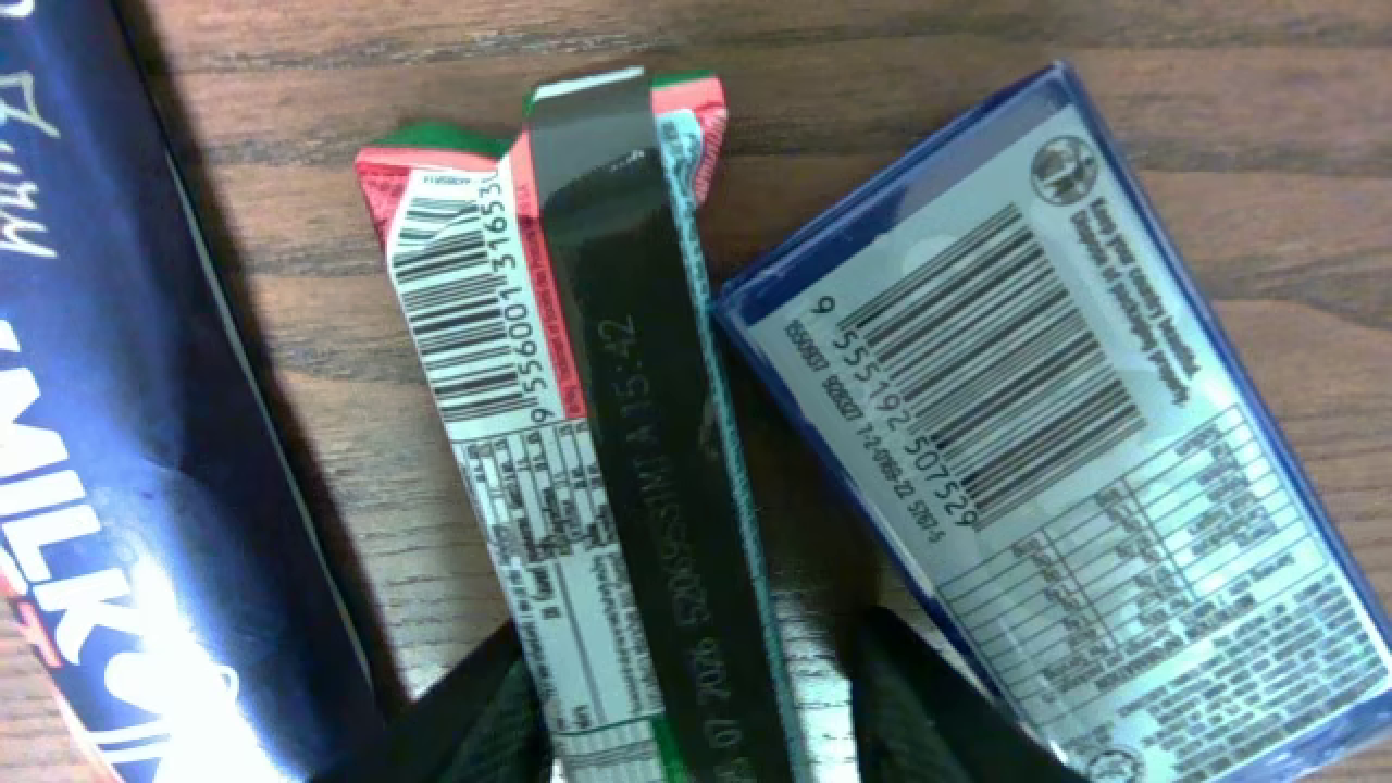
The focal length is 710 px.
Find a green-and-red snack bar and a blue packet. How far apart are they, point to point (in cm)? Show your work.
Green-and-red snack bar: pixel (468, 373), depth ≈ 6.7 cm
Blue packet: pixel (1066, 414), depth ≈ 6.7 cm
Offset across the image ≈ 5.7 cm
Depth offset = 6.7 - 6.7 = 0.0 cm
Total distance = sqrt(offset across the image^2 + depth offset^2) = sqrt(5.7^2 + 0.0^2) = 5.7 cm
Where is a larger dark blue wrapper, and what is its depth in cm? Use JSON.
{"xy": [131, 392], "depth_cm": 7.4}
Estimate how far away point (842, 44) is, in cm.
8.1
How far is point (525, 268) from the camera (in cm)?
6.5
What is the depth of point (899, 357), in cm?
6.6
